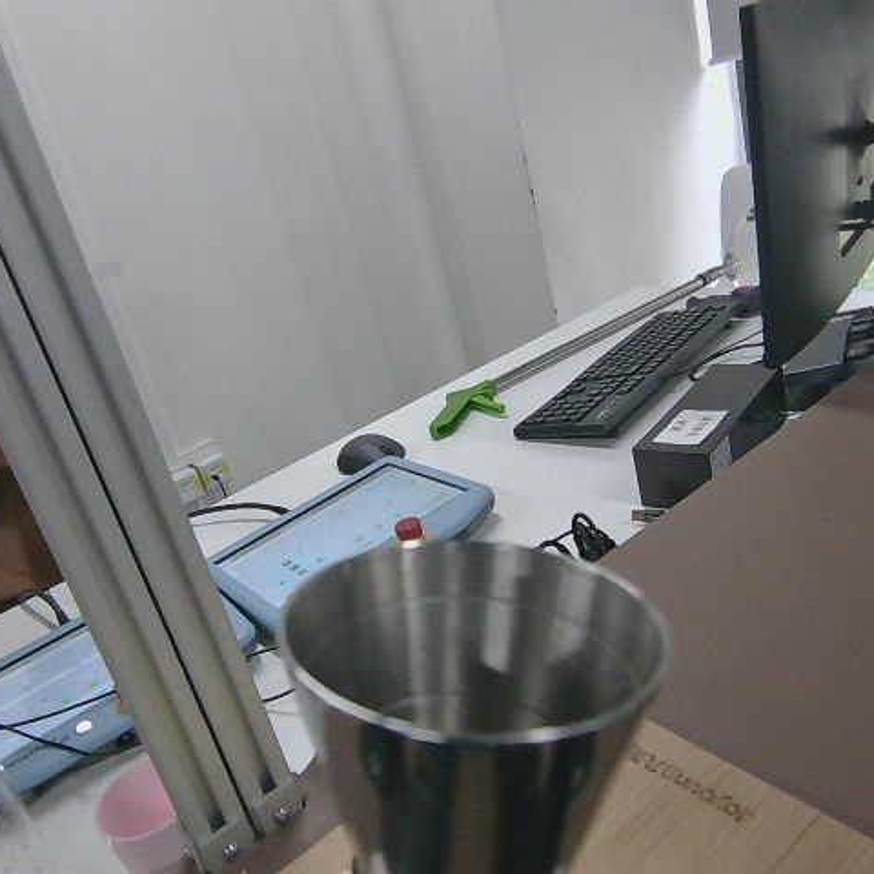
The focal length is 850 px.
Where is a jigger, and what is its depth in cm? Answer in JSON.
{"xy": [494, 769], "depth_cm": 13.0}
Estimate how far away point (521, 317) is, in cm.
239.4
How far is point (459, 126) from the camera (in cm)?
225.8
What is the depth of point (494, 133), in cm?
218.5
